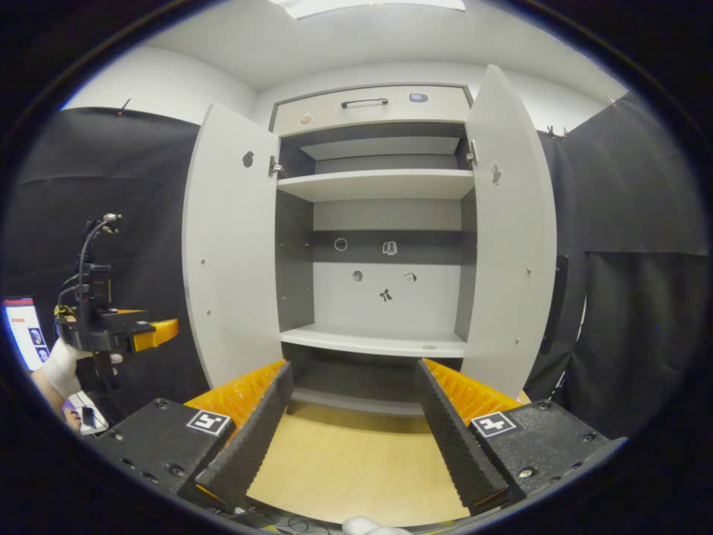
Please tell me whether pixel column 225, row 186 or the shoe cabinet at column 388, row 223 is farther from the camera. Answer in a sentence.
Answer: That would be the shoe cabinet at column 388, row 223.
how far away is pixel column 348, row 250 from the camera in this shot
Answer in a sentence.
Answer: It's 83.5 centimetres away.
Pixel column 381, row 194 — depth? Answer in a sentence.
Answer: Its depth is about 66.8 centimetres.
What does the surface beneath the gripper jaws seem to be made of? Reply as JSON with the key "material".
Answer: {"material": "wood"}
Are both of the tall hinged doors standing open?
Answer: Yes, both doors are open.
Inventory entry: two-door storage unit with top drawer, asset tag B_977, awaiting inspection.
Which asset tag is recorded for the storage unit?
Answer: B_977
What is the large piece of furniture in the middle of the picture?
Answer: It is a cabinet with shelves inside and a drawer at the top.
